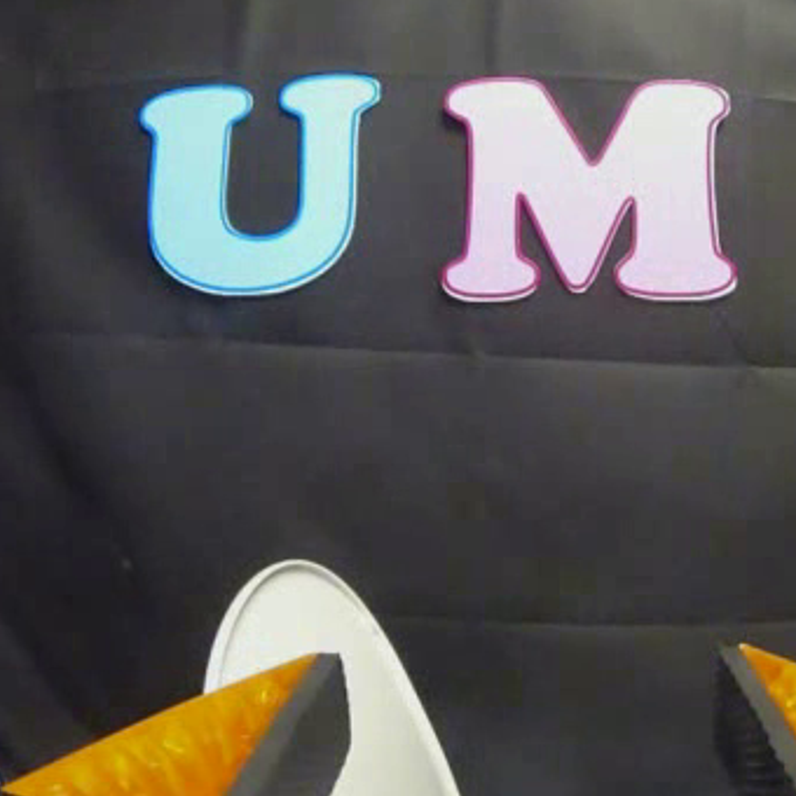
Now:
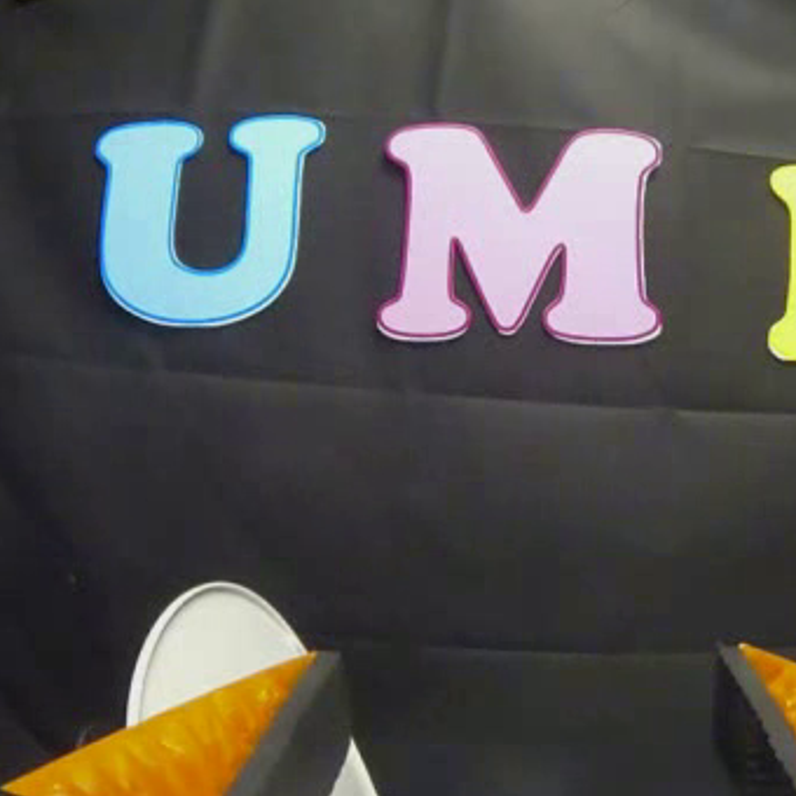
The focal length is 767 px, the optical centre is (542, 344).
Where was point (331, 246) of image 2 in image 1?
[391, 206]
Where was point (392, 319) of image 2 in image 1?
[458, 279]
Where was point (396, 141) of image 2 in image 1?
[455, 97]
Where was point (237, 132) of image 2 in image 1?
[288, 93]
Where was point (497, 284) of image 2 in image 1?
[566, 240]
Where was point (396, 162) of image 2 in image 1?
[457, 118]
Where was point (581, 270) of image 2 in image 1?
[652, 224]
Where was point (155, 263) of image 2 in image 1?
[207, 230]
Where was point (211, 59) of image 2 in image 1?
[257, 22]
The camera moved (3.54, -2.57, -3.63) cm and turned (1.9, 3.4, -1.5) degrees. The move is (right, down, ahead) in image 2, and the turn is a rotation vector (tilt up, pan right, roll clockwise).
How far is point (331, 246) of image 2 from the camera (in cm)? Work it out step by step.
Match in image 1: (391, 206)
Lens distortion: too large to triangulate
Depth ≈ 95.5 cm
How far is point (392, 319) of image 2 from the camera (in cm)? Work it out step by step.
Match in image 1: (458, 279)
Lens distortion: too large to triangulate
Depth ≈ 96.1 cm
